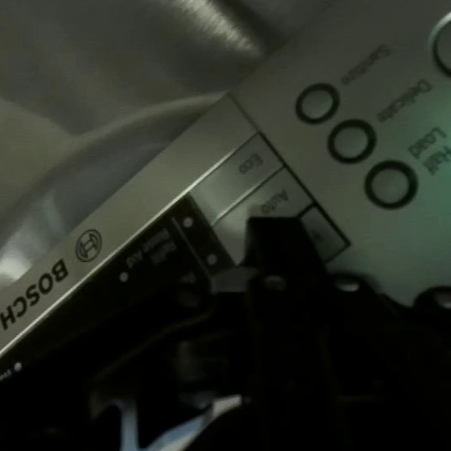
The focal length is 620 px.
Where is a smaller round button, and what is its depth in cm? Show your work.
Position in the image: (318, 98)
Endpoints: (296, 103), (338, 103)
Apparent size = 338 - 296 = 42 px
True size: about 1.2 cm
Depth = focal length * true size / apparent size = 620 * 1.2 / 42 = 17.7 cm
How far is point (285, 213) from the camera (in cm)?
17.8
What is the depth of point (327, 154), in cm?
17.6
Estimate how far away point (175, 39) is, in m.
0.25
